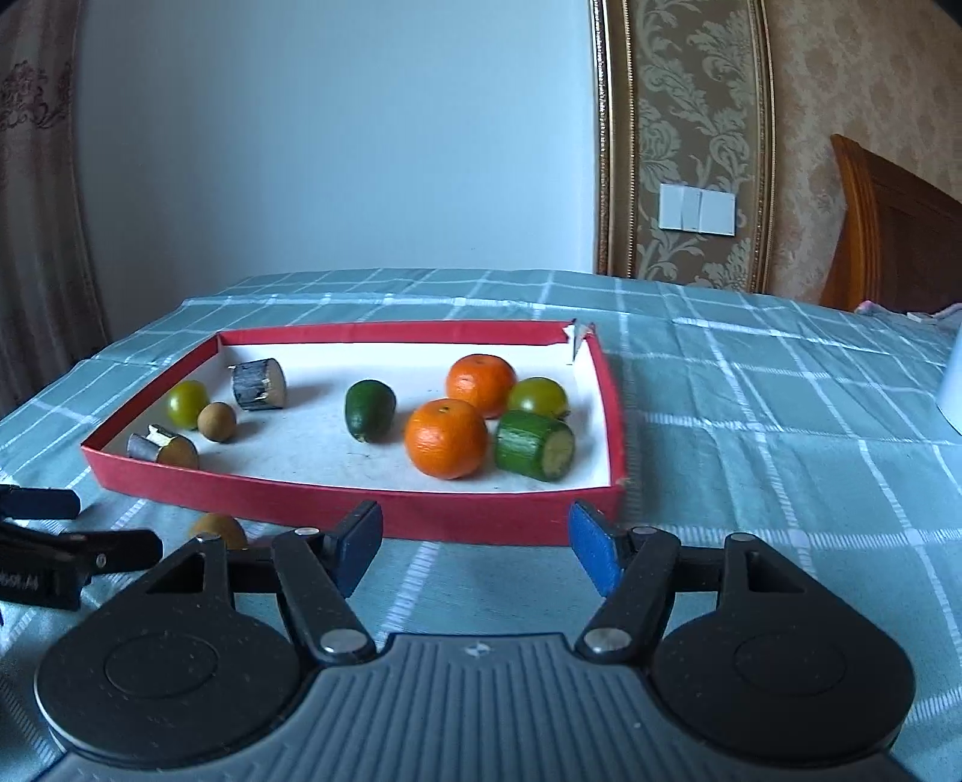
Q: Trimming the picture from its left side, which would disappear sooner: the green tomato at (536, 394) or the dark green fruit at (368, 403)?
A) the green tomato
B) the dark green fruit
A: B
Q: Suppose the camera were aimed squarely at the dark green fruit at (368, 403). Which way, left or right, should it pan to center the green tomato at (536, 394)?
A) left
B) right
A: B
